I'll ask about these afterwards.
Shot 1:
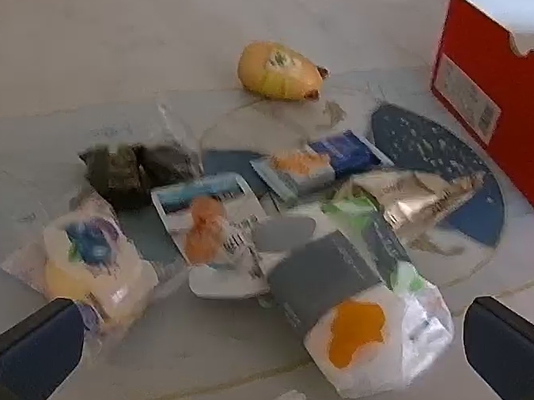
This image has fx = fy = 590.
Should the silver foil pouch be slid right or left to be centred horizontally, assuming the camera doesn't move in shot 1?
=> left
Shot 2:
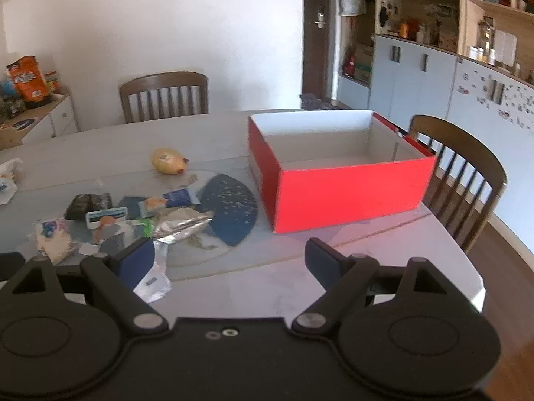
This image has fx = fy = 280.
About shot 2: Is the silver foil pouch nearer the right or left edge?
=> left
